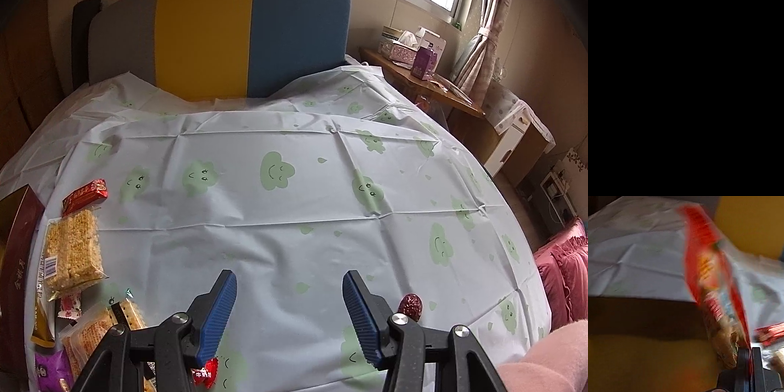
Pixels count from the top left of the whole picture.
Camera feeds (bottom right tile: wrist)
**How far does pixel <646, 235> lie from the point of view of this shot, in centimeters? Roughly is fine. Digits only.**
54

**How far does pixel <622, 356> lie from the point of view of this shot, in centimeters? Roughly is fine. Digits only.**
29

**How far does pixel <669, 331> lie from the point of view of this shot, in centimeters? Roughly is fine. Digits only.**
33

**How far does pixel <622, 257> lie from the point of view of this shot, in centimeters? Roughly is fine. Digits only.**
46

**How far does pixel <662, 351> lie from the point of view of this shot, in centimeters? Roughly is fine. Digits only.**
30

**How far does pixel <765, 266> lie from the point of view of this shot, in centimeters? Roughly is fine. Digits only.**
86

